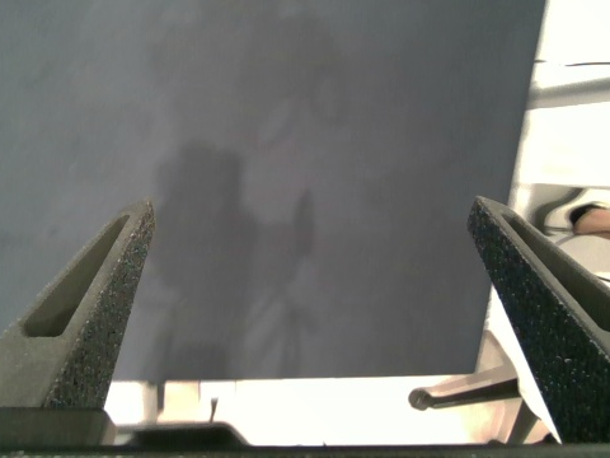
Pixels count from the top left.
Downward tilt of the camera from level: 71 deg
